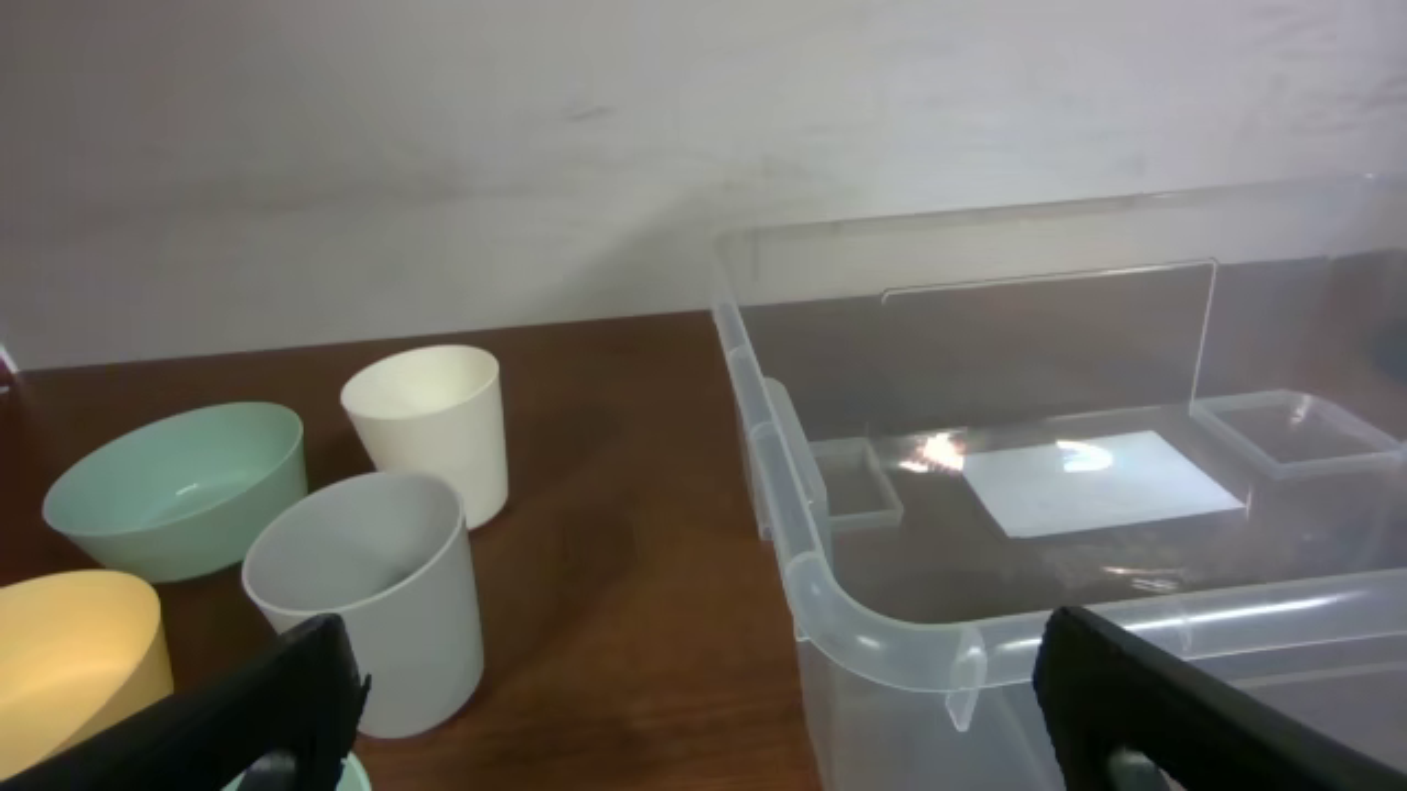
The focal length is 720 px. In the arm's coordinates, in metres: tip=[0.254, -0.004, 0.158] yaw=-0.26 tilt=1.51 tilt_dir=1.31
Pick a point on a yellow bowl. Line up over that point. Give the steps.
Yellow bowl: pixel (84, 666)
Spot straight below the gripper: below the image
Error right in the image ≈ -0.280 m
Error up in the image ≈ 0.142 m
Image right, in the arm's axes = (cos(yaw), sin(yaw)) = (cos(-0.26), sin(-0.26)) = (0.966, -0.257)
Image up, in the arm's axes = (-sin(yaw), cos(yaw)) = (0.257, 0.966)
Move = error right × image right + error up × image up = -0.280 × (0.966, -0.257) + 0.142 × (0.257, 0.966) = (-0.234, 0.209) m
Goal = tip + move = (0.254, -0.004) + (-0.234, 0.209) = (0.020, 0.205) m
Distance to move = √((-0.234)² + 0.209²) = 0.314 m
Lined up before moving (within 0.02 m)? 0.314 ≥ 0.02, so no
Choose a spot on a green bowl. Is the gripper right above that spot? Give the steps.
Green bowl: pixel (172, 495)
Spot straight below the gripper: below the image
Error right in the image ≈ -0.324 m
Error up in the image ≈ 0.266 m
Image right, in the arm's axes = (cos(yaw), sin(yaw)) = (cos(-0.26), sin(-0.26)) = (0.966, -0.257)
Image up, in the arm's axes = (-sin(yaw), cos(yaw)) = (0.257, 0.966)
Move = error right × image right + error up × image up = -0.324 × (0.966, -0.257) + 0.266 × (0.257, 0.966) = (-0.245, 0.340) m
Goal = tip + move = (0.254, -0.004) + (-0.245, 0.340) = (0.009, 0.336) m
Distance to move = √((-0.245)² + 0.340²) = 0.419 m
Lined up (within 0.02 m)? 0.419 ≥ 0.02, so no
